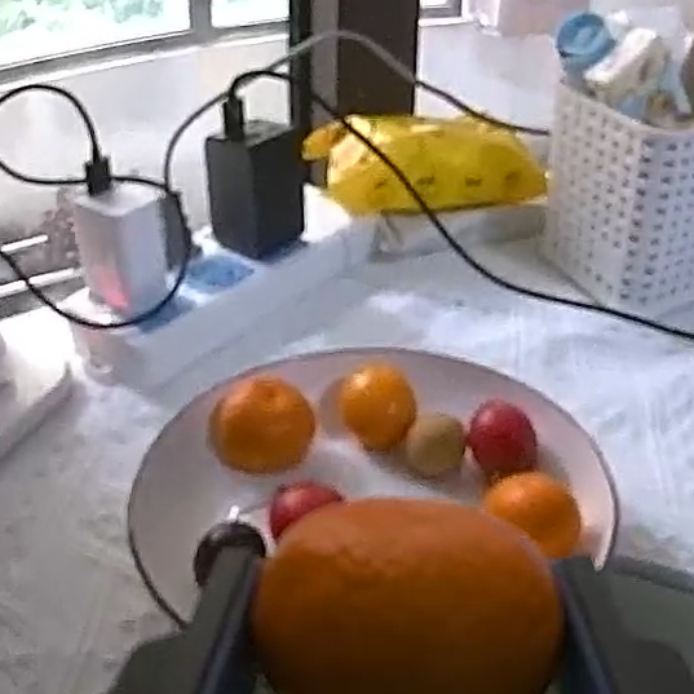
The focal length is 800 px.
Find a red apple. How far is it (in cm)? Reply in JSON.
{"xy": [503, 433], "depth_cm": 30.9}
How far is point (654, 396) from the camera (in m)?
0.379
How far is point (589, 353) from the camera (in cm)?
40.6
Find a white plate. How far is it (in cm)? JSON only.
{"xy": [186, 491], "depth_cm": 29.6}
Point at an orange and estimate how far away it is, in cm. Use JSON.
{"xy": [409, 626], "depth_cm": 9.3}
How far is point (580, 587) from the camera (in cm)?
10.8
